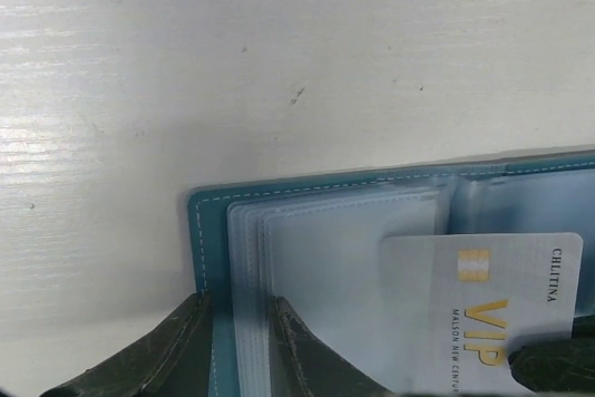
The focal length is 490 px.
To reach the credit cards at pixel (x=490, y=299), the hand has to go right.
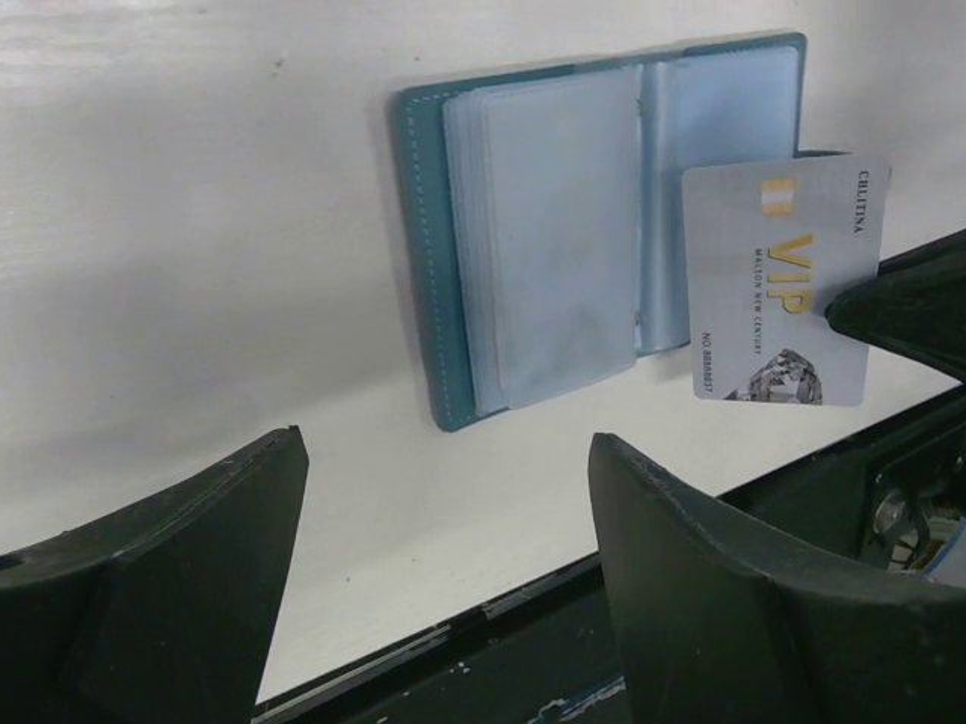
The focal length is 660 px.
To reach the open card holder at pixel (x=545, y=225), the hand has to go right.
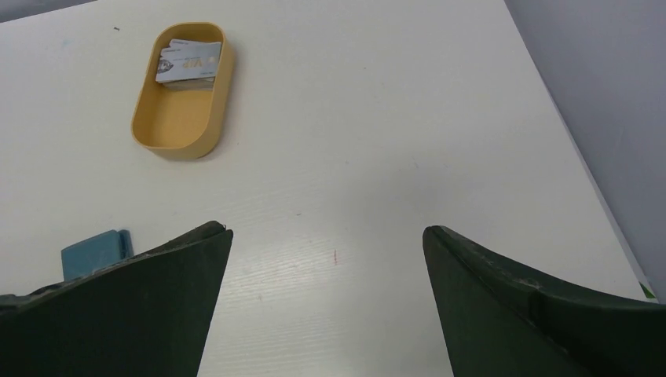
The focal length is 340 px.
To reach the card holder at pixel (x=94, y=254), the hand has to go left.
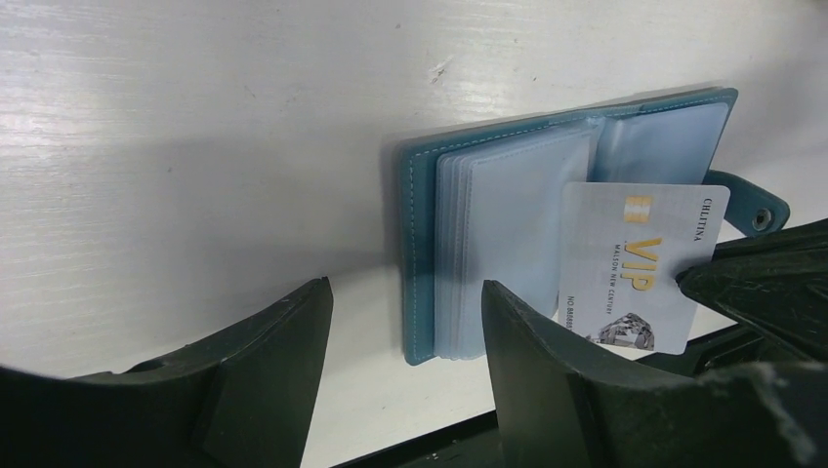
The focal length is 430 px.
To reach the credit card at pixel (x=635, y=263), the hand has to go right.
